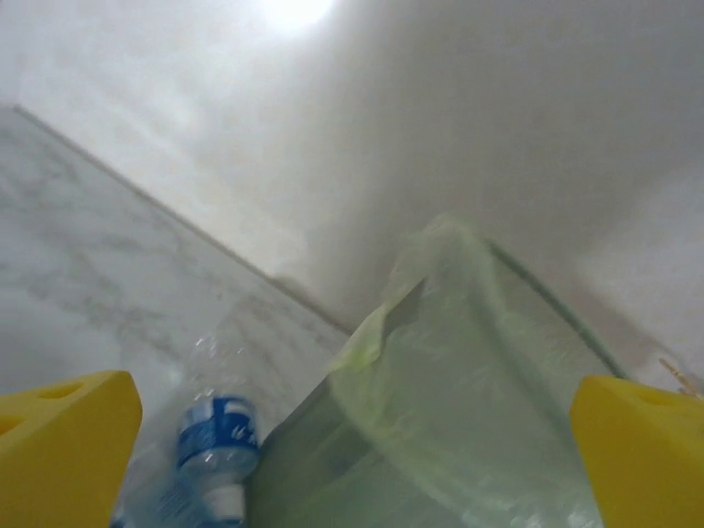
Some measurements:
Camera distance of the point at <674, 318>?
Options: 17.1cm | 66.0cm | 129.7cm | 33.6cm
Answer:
66.0cm
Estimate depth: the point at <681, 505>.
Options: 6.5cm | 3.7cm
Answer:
6.5cm
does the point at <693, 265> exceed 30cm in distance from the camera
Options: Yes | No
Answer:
Yes
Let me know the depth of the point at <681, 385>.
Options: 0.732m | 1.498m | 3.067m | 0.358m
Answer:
0.732m
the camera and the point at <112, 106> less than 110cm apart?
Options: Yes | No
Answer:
Yes
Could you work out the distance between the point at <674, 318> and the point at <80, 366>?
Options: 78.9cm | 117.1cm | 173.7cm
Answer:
78.9cm
